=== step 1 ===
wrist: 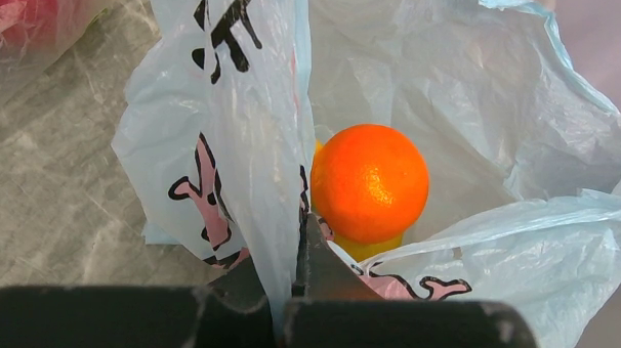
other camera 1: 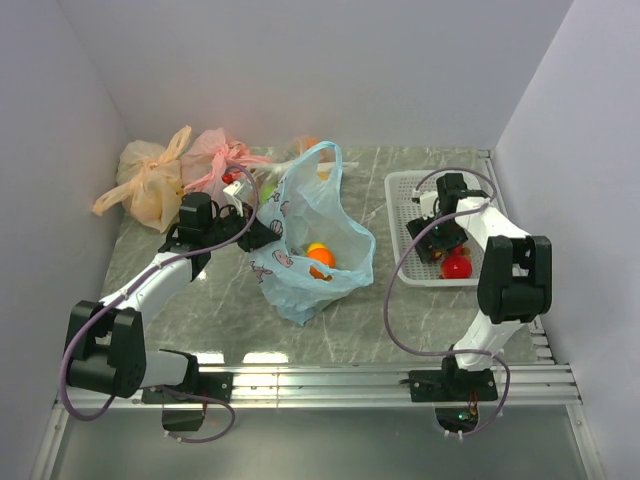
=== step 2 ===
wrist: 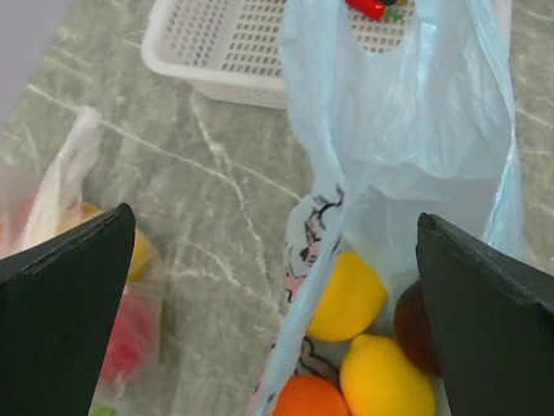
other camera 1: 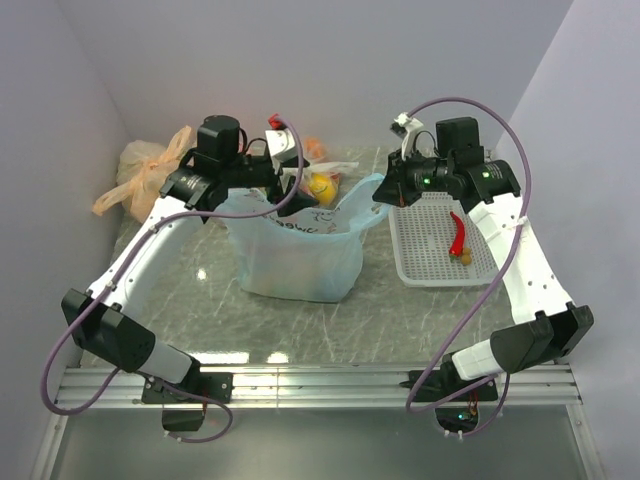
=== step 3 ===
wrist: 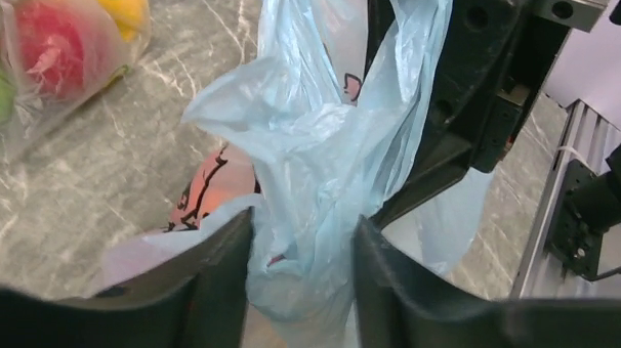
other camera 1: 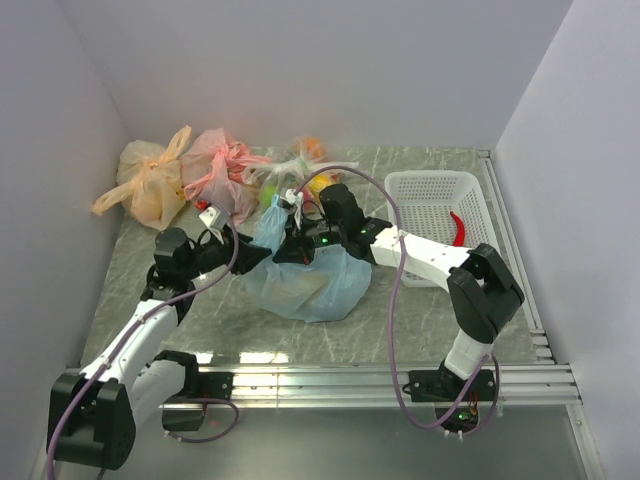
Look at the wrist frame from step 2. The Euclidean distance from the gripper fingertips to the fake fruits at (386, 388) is 28.1cm.
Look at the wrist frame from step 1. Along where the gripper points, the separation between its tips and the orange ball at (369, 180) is 6.5cm.
